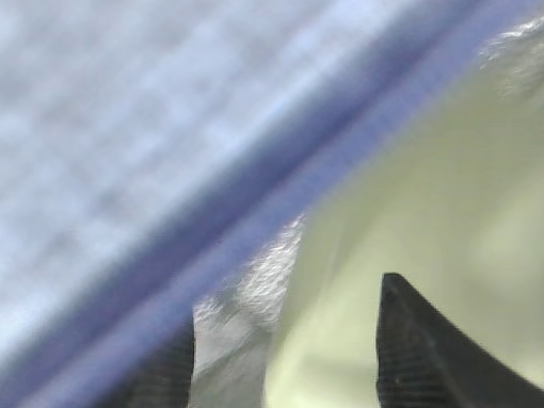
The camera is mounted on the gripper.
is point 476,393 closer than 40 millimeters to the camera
No.
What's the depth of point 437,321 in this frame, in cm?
About 9.5 centimeters.
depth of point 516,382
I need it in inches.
About 3.0 inches.
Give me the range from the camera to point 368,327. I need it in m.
About 0.231 meters.
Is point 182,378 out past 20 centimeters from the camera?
No.
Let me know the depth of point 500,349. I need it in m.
About 0.187 meters.
